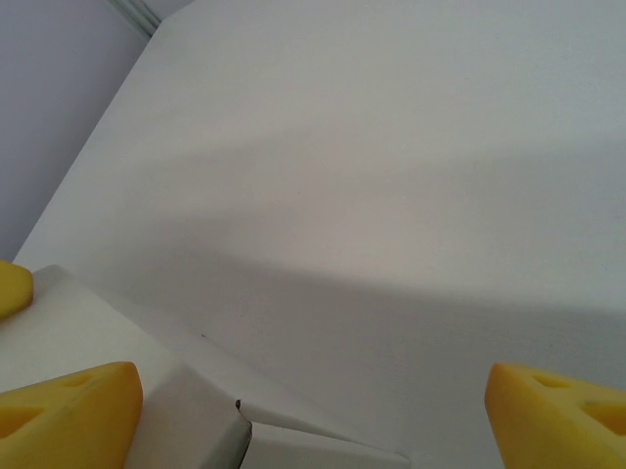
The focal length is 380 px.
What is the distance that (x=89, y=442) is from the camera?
0.238 ft

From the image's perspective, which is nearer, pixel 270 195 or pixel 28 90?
pixel 270 195

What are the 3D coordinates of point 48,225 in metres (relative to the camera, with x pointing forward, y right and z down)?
(0.510, -0.360, -0.012)

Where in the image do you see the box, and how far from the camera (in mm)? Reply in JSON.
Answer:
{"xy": [195, 419], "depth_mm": 92}

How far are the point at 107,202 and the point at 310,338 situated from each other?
343 millimetres

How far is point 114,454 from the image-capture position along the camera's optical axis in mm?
82

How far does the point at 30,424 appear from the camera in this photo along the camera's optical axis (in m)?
0.063

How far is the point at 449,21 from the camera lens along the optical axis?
0.253m

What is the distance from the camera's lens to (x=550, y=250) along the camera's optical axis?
153 mm

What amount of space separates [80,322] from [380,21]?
0.954 ft

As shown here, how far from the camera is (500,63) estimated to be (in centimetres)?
21.3

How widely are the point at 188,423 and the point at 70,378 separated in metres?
0.029

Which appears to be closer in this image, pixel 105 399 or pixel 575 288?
pixel 105 399

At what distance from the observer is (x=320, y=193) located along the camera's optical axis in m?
0.244

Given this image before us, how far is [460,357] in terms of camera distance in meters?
0.153

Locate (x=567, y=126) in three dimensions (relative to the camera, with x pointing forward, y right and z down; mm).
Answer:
(174, 116, -49)

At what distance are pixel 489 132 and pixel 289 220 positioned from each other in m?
0.126

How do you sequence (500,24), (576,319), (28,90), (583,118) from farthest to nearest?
1. (28,90)
2. (500,24)
3. (583,118)
4. (576,319)
